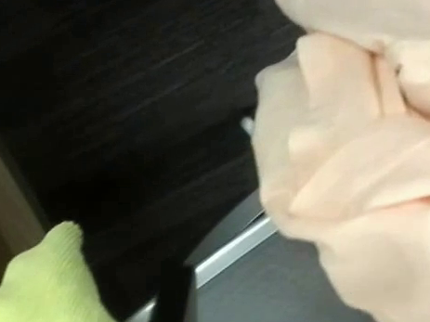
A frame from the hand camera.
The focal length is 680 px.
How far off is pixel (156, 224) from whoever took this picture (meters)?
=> 1.386 meters
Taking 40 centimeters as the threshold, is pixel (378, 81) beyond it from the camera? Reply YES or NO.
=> NO
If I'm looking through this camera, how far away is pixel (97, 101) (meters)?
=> 1.355 meters
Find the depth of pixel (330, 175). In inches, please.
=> 8.8 inches
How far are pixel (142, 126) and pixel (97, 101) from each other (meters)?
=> 0.099 meters
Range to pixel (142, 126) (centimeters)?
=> 135.6 centimeters
